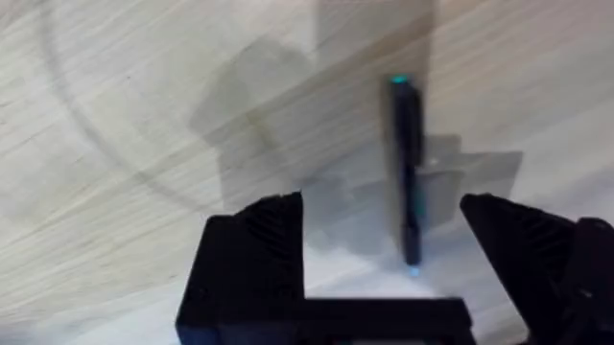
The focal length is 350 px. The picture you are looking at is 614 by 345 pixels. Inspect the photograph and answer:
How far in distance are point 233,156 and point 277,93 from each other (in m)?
0.047

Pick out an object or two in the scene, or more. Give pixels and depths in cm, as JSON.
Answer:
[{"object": "black pen", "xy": [405, 163], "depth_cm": 20.2}]

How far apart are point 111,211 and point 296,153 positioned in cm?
12.5

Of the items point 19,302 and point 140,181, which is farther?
point 19,302

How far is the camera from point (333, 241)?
0.240 m

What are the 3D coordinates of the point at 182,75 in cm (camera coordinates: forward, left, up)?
(18.3, 6.4, 5.3)

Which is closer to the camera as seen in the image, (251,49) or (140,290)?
(251,49)

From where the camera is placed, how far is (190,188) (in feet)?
0.710

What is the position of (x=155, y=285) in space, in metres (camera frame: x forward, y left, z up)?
(0.256, 0.109, -0.080)

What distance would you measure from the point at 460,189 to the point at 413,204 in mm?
34

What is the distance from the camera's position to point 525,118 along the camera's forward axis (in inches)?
7.87

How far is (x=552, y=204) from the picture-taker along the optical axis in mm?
230

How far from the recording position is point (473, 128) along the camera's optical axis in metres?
0.202

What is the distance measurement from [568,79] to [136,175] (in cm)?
25.1

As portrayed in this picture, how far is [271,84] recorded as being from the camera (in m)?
0.187

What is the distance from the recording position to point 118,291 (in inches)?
10.17

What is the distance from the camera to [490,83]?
19.0cm

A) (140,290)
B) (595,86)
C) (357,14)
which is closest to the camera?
(357,14)
